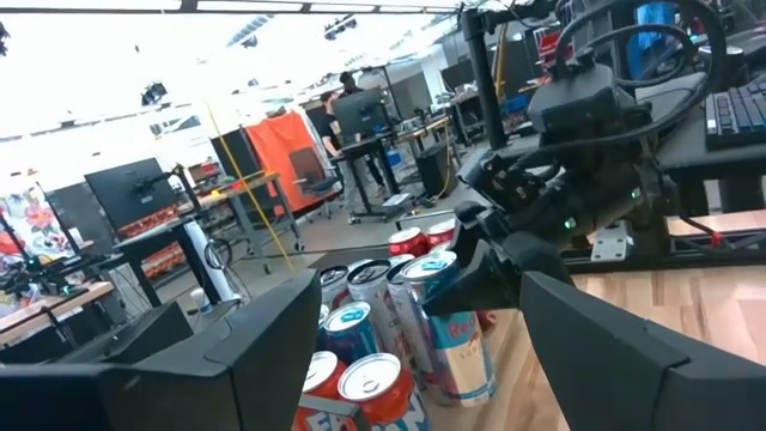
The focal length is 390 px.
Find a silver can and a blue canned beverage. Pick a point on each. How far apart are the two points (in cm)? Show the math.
Silver can: pixel (400, 292), depth ≈ 38.8 cm
Blue canned beverage: pixel (352, 339), depth ≈ 38.1 cm
Difference in the image plane ≈ 6.5 cm
Depth difference = 38.8 - 38.1 = 0.7 cm
Straight-line distance = √(difference in the image plane² + depth difference²) = √(6.5² + 0.7²) = 6.5 cm
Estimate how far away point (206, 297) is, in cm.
345.7
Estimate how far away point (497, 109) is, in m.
1.134
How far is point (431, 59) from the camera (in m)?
5.458
